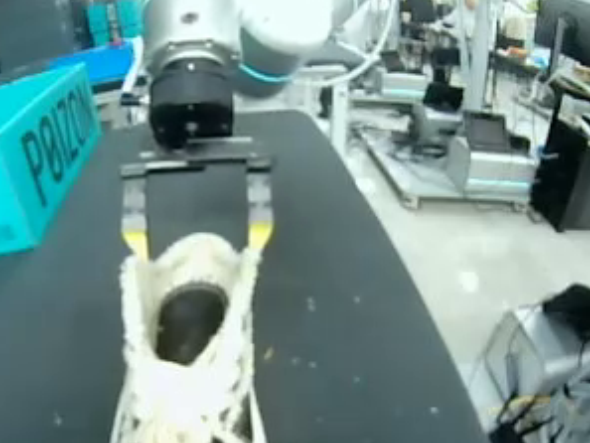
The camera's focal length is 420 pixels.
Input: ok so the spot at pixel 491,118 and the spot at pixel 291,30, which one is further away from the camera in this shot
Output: the spot at pixel 491,118
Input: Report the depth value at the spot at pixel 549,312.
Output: about 3.2 feet
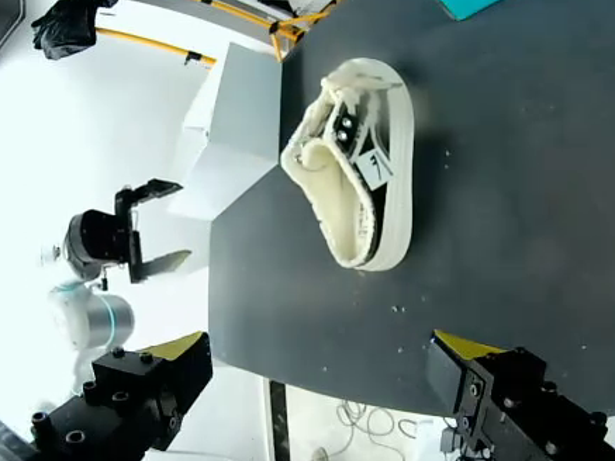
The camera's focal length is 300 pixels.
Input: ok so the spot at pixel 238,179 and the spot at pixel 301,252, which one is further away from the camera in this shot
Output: the spot at pixel 238,179
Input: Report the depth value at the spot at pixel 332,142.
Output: about 0.8 feet
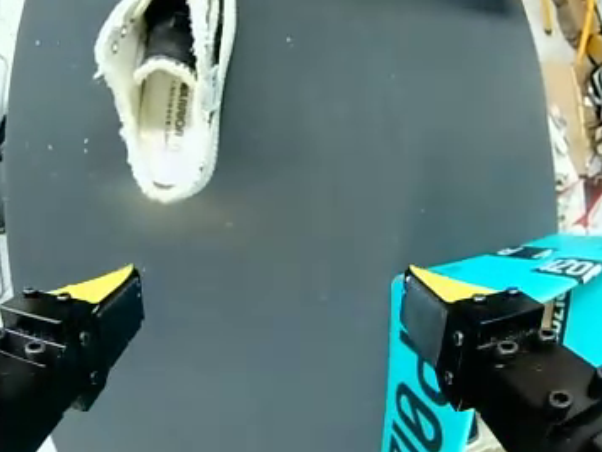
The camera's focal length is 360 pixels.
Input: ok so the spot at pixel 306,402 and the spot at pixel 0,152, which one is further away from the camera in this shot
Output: the spot at pixel 0,152
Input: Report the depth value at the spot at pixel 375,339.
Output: about 1.2 feet
